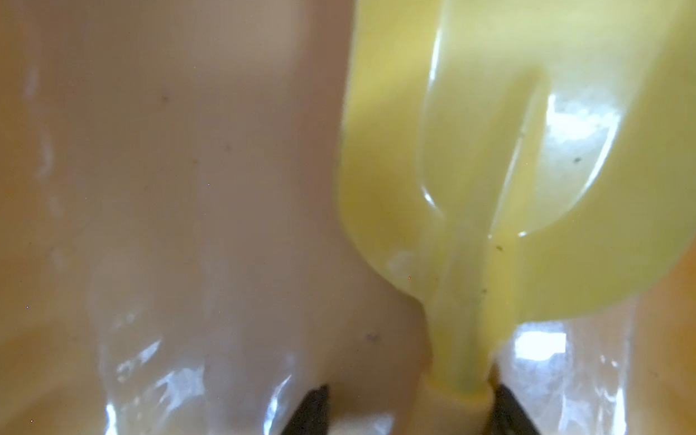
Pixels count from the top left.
The camera sees pixel (179, 114) at a depth of 0.085 m.
Relative to the camera, pixel (185, 395) sits at a depth of 0.102 m.
The estimated depth of pixel (412, 305) from the camera is 0.087 m.
Pixel (235, 385) sits 0.099 m from the camera.
Pixel (185, 395) and pixel (412, 305) are 0.060 m apart.
In camera coordinates, pixel (230, 159) has a depth of 0.085 m.
